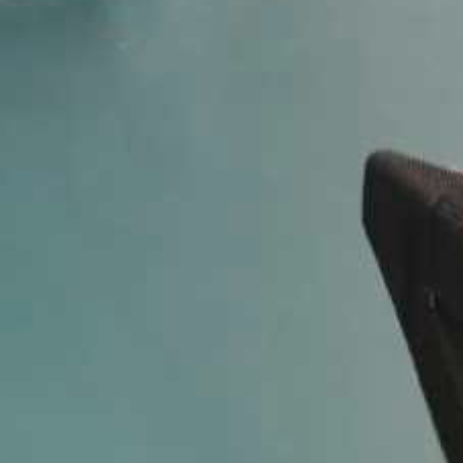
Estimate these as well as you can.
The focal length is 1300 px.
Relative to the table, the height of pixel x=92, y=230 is 0.0 cm.
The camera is 25.9 cm above the table.
